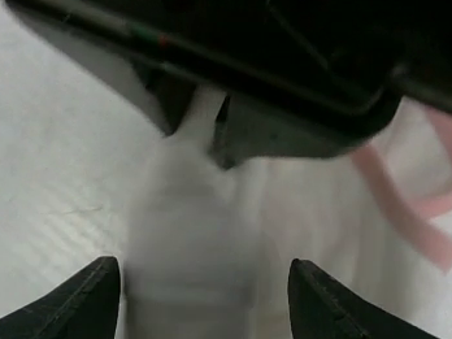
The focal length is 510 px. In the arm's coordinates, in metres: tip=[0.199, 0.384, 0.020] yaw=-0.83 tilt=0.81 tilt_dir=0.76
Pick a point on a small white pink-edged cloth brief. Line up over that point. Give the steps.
Small white pink-edged cloth brief: pixel (216, 237)
Where the gripper would land: (193, 261)
Gap right in the picture ≈ 0.007 m
Gap up in the picture ≈ 0.007 m
Picture right, in the arm's axes = (cos(yaw), sin(yaw)) = (cos(-0.83), sin(-0.83)) = (0.675, -0.738)
Picture up, in the arm's axes = (-sin(yaw), cos(yaw)) = (0.738, 0.675)
Move = gap right × picture right + gap up × picture up = 0.007 × (0.675, -0.738) + 0.007 × (0.738, 0.675) = (0.010, 0.000) m
Goal = tip + move = (0.199, 0.384) + (0.010, 0.000) = (0.209, 0.384) m
Distance to move = √(0.010² + 0.000²) = 0.010 m
Lined up before the move (within 0.02 m)? 0.010 < 0.02, so yes
